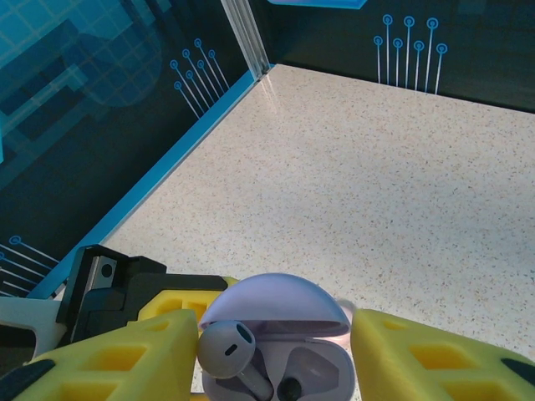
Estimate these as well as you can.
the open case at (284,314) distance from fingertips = 0.005 m.
